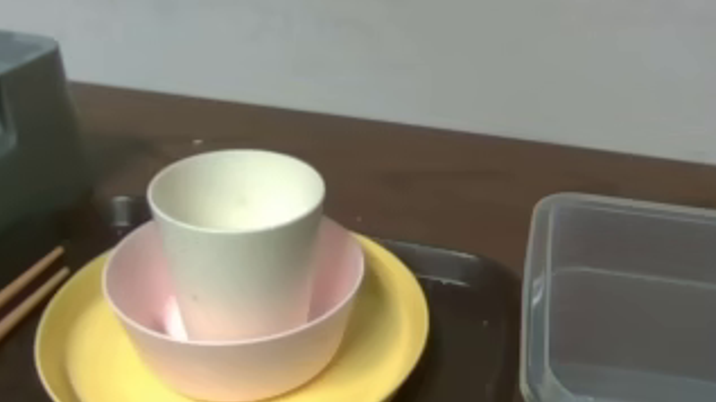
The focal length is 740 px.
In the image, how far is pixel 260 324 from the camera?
12.58 inches

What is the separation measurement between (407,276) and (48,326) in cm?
17.8

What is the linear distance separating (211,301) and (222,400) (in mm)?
47

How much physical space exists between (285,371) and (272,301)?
0.033 meters

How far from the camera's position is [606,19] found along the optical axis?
53.1cm

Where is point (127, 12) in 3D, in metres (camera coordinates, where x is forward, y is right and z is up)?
(0.649, -0.196, 0.161)

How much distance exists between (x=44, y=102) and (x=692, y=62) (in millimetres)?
443

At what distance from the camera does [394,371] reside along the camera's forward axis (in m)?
0.340

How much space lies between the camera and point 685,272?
292 millimetres

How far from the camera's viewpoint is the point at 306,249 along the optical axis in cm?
31.7

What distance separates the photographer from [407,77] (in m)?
0.598

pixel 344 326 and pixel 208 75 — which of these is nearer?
pixel 344 326

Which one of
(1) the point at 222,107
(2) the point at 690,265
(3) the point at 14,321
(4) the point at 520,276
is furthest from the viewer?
(1) the point at 222,107

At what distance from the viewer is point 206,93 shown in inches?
26.03

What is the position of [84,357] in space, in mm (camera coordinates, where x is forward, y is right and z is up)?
(344, -125, -73)

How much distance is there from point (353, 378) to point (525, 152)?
29.2cm

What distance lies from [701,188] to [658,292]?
257mm

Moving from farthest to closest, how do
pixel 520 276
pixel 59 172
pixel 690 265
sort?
pixel 59 172 → pixel 520 276 → pixel 690 265

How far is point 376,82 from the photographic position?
1.991 feet

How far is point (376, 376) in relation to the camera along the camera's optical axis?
0.341 m

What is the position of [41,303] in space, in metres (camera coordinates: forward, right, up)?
(0.395, -0.165, -0.055)

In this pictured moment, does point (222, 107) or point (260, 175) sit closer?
point (260, 175)

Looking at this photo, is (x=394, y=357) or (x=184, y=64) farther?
(x=184, y=64)
